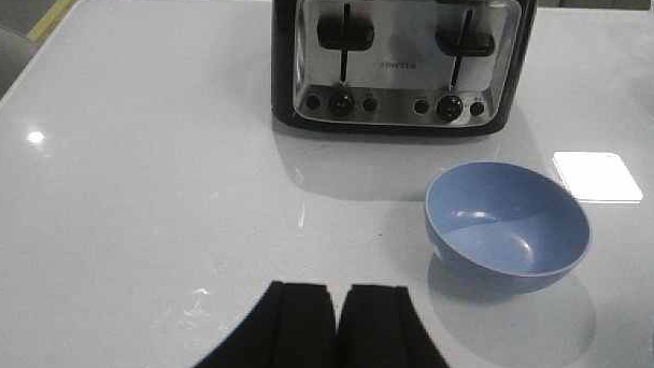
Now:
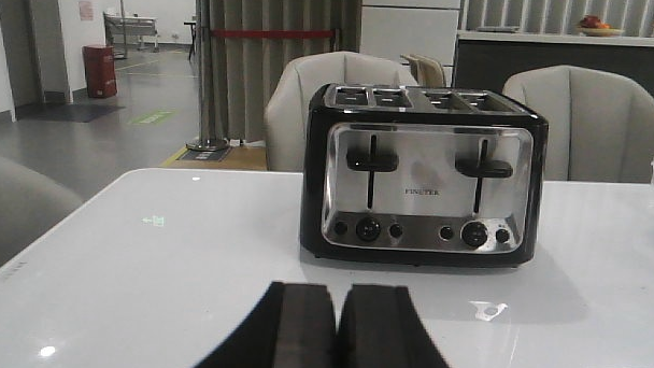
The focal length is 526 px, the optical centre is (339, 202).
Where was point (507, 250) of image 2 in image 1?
[480, 123]
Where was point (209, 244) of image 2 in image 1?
[178, 109]
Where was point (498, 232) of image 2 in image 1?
[473, 106]
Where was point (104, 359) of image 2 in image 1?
[91, 256]
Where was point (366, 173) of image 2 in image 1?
[338, 50]
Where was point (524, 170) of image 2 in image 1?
[507, 45]
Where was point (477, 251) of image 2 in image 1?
[450, 125]
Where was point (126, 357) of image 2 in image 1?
[111, 253]
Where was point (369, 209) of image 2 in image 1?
[342, 82]
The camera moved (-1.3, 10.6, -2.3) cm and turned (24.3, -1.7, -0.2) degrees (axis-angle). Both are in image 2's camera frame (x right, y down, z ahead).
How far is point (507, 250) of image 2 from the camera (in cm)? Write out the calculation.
Match in image 1: (480, 123)
Lens distortion: small
Corrected for the turn = (480, 123) rotated by (-24.3, 1.7, 0.2) degrees = (501, 351)
Shift in y = 351 - 250 = 101 px
Pixels from centre = 351 - 202 = 149 px
Depth = (focal length × move down - pixels from centre × move ahead) / shift = (526 × 10.6 - 149 × (-2.3)) / 101 = (5575.6 - (-342.7)) / 101 = 5918.3 / 101 = 58.6 cm
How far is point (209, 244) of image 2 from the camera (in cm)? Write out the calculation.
Match in image 1: (178, 109)
Lens distortion: small
Corrected for the turn = (178, 109) rotated by (-24.3, 1.7, 0.2) degrees = (193, 335)
Shift in y = 335 - 244 = 91 px
Pixels from centre = 335 - 202 = 133 px
Depth = (focal length × move down - pixels from centre × move ahead) / shift = (526 × 10.6 - 133 × (-2.3)) / 91 = (5575.6 - (-305.9)) / 91 = 5881.5 / 91 = 64.6 cm
